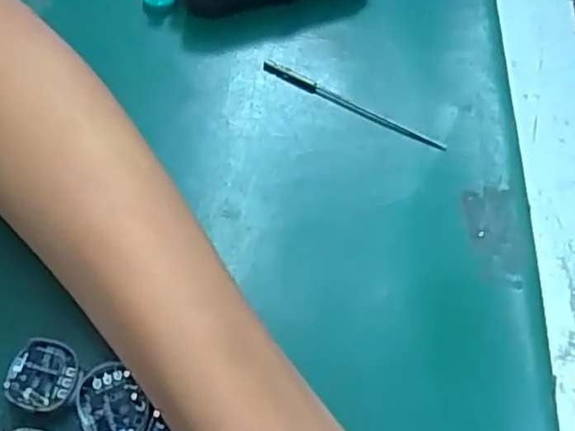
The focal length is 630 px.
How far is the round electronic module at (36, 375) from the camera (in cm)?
23.5
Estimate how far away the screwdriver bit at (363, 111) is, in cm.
31.6
